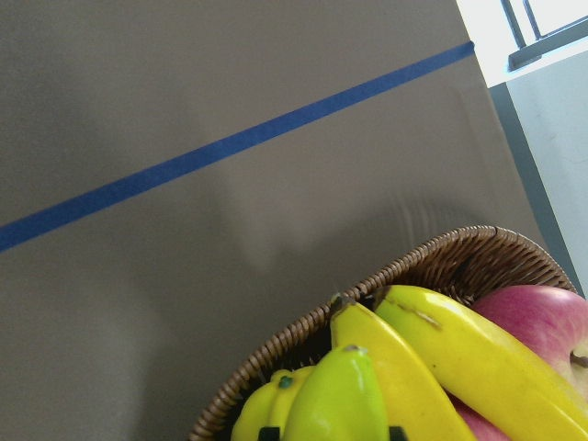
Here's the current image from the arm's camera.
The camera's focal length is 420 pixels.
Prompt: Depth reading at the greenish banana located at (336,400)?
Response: 13.7 centimeters

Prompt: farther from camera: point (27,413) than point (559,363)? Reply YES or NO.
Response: NO

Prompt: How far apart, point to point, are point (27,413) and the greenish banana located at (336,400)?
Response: 14.5 centimeters

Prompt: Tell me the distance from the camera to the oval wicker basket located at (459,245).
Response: 25.6 centimeters

